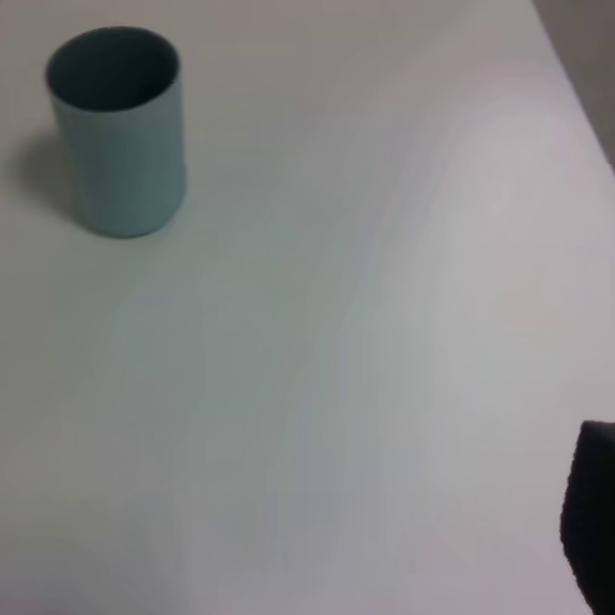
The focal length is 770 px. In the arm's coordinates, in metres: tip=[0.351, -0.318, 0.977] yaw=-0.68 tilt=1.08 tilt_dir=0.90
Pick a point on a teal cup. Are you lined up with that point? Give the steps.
Teal cup: at (118, 128)
Spot straight below the gripper: below the image
Offset right in the image ≈ -0.060 m
Offset up in the image ≈ 0.260 m
Image right, in the arm's axes = (cos(yaw), sin(yaw)) = (cos(-0.68), sin(-0.68)) = (0.778, -0.629)
Image up, in the arm's axes = (-sin(yaw), cos(yaw)) = (0.629, 0.778)
Move = offset right * image right + offset up * image up = -0.060 * (0.778, -0.629) + 0.260 * (0.629, 0.778) = (0.117, 0.240) m
Target = tip + move = (0.351, -0.318) + (0.117, 0.240) = (0.468, -0.078) m
Distance to move = sqrt(0.117^2 + 0.240^2) = 0.267 m
Lined up (within 0.02 m)? 0.267 >= 0.02, so no
